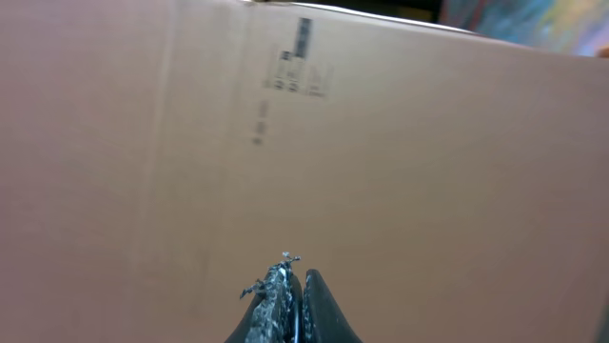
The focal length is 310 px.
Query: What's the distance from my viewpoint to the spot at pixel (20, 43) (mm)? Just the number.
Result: 581
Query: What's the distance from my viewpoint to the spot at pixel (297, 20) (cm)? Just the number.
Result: 53.0
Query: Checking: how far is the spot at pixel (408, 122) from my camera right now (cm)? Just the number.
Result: 51.9
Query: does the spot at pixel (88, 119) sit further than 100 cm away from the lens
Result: No.
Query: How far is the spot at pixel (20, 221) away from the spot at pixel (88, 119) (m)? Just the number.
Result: 0.240
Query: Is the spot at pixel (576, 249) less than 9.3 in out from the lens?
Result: No.
